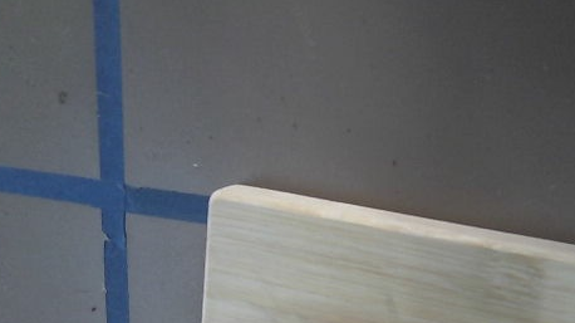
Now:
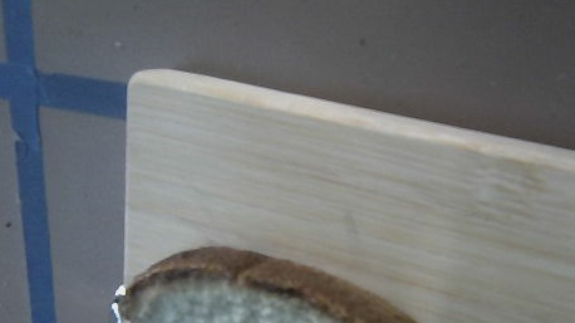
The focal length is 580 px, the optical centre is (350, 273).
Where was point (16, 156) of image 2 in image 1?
[104, 253]
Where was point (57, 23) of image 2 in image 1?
[145, 149]
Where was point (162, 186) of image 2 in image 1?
[235, 278]
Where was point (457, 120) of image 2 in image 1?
[472, 221]
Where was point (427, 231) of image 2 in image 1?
[453, 310]
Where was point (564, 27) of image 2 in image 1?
[551, 152]
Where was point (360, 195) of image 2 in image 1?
[399, 283]
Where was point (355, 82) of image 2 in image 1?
[390, 193]
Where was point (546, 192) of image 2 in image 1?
[546, 278]
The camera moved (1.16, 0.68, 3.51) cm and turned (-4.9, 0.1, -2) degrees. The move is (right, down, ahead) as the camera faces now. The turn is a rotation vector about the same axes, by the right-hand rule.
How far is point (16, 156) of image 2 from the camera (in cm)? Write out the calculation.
In image 1: (104, 253)
Lens distortion: small
Corrected for the turn = (104, 253) rotated by (4.9, -0.1, 2) degrees = (103, 194)
Parallax in x = 103 - 16 = 87 px
Pixels from centre = 103 - 350 = -247 px
Depth = (focal length · move right - pixels from centre · move ahead) / parallax = (580 · 1.16 - (-247) · 3.51) / 87 = (672.8 - (-866.97)) / 87 = 1539.77 / 87 = 17.7 cm
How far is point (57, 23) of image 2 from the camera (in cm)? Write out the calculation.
In image 1: (145, 149)
Lens distortion: small
Corrected for the turn = (145, 149) rotated by (4.9, -0.1, 2) degrees = (145, 89)
Parallax in x = 145 - 57 = 88 px
Pixels from centre = 145 - 350 = -205 px
Depth = (focal length · move right - pixels from centre · move ahead) / parallax = (580 · 1.16 - (-205) · 3.51) / 88 = (672.8 - (-719.55)) / 88 = 1392.35 / 88 = 15.8 cm
